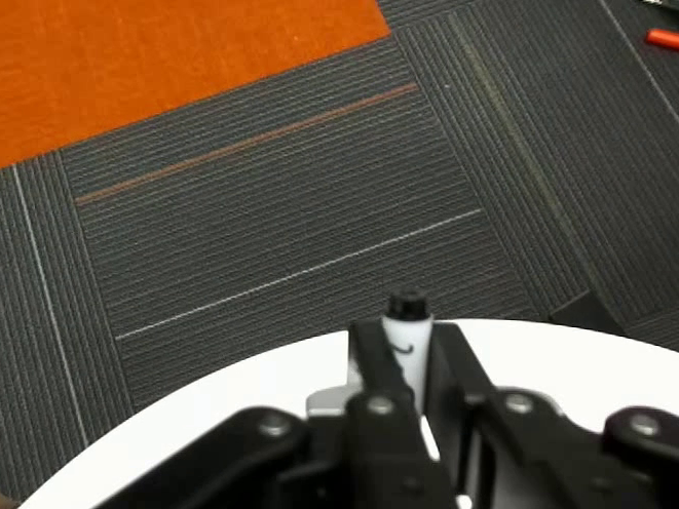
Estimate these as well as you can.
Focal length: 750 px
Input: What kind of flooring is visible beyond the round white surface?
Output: Carpet
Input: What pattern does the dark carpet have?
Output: It has fine ribbed lines, with a few thin coloured stripes running across it.
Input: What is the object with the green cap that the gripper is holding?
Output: It looks like a marker, but its cap is black.
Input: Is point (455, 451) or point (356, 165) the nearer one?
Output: Point (455, 451)
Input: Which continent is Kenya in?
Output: Kenya is in Africa.
